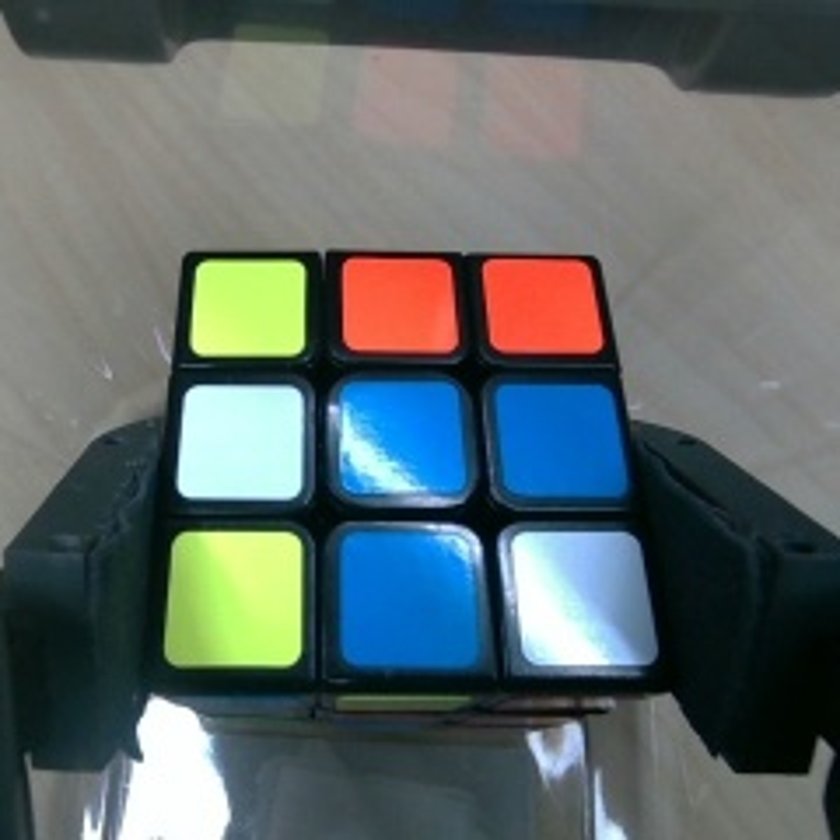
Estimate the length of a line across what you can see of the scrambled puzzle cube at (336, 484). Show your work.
Real size ≈ 5.5 cm
Edge pixels: (163, 480), (635, 492)
Size in the image = √((635 − 163)² + (492 − 480)²) = 472 px
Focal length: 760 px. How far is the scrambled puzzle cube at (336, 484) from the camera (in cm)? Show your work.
Depth = focal length × real size ÷ size in the image = 760 × 5.5 ÷ 472 = 8.9 cm
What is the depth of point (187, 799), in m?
0.16
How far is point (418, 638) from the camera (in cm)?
8.1
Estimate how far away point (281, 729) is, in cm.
16.3
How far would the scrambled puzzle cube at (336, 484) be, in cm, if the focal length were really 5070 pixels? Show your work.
Depth = focal length × real size ÷ size in the image = 5070 × 5.5 ÷ 472 = 59.1 cm
